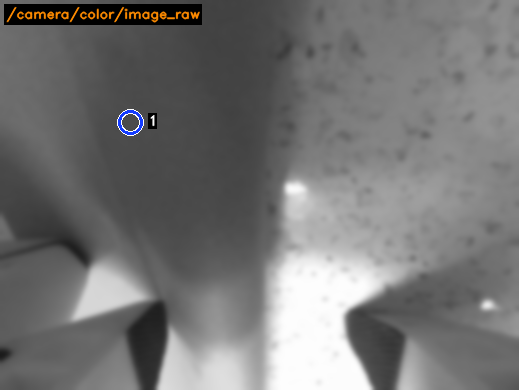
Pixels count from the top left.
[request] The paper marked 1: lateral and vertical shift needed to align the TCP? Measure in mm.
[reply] left by 29, then up by 57
